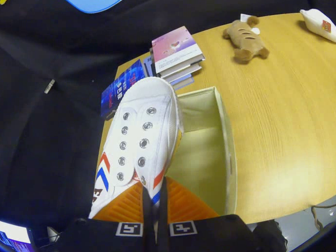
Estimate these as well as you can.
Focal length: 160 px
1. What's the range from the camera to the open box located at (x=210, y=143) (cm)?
39.4 cm
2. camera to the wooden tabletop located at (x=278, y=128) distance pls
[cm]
32.2 cm
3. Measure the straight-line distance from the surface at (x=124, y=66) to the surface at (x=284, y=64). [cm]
74.7 cm
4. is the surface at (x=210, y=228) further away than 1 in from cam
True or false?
true
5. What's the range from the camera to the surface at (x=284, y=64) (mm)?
364 mm
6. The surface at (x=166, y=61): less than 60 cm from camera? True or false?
true
